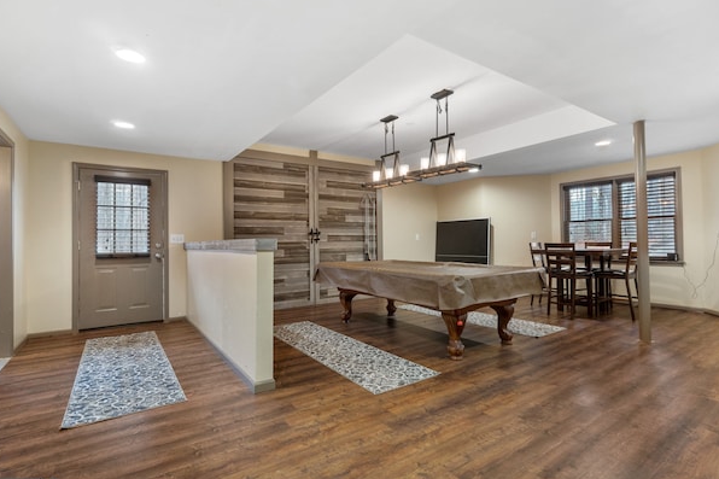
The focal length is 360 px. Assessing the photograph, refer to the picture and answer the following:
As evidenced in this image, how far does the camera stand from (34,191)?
4.18m

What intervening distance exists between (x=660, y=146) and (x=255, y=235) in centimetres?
594

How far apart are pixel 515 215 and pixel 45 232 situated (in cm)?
716

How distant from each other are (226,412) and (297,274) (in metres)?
3.70

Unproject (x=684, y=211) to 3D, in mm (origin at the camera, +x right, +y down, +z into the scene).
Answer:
(4835, -411, 5174)

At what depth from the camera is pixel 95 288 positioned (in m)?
4.47

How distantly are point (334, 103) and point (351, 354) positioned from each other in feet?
8.80

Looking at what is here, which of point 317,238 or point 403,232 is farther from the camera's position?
point 403,232

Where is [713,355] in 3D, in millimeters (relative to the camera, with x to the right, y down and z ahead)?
(3202, 1046, 3114)

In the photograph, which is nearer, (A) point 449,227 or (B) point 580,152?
(B) point 580,152

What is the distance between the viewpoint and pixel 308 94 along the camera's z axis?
2.95m

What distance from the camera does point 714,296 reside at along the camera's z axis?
478 centimetres

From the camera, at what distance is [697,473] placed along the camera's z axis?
155cm

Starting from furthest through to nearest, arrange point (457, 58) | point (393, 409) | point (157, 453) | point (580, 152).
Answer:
point (580, 152)
point (457, 58)
point (393, 409)
point (157, 453)

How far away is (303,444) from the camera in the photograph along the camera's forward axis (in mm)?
1862

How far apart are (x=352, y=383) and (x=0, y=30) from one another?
3062 mm

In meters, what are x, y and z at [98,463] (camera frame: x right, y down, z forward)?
(-1.26, 1.09, 1.73)

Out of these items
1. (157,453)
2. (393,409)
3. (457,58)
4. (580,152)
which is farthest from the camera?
(580,152)

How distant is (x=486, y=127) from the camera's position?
16.1 feet

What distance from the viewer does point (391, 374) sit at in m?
2.80

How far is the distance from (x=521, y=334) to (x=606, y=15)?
3.00 m

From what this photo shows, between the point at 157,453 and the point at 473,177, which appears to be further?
the point at 473,177

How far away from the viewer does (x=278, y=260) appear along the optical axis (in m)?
5.75
